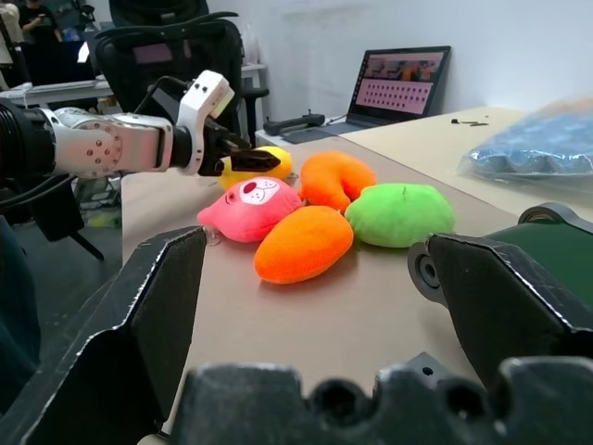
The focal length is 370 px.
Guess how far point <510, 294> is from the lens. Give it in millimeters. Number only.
68

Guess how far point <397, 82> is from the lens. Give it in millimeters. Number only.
1006

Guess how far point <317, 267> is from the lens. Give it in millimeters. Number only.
313

